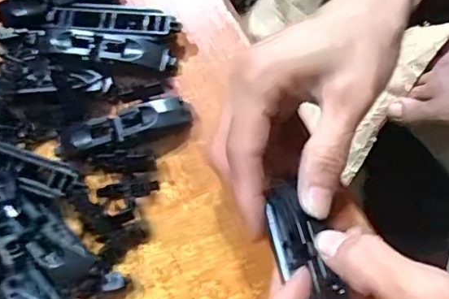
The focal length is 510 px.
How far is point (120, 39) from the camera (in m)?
0.288
